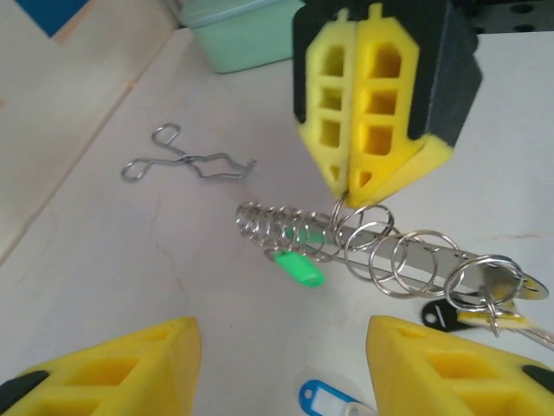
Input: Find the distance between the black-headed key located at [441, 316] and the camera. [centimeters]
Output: 22.7 cm
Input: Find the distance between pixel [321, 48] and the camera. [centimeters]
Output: 11.3 cm
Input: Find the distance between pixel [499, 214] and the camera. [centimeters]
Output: 25.1 cm
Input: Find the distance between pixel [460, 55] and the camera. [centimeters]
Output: 10.1 cm
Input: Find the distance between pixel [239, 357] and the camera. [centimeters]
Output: 26.4 cm
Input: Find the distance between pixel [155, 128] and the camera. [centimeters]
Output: 50.8 cm
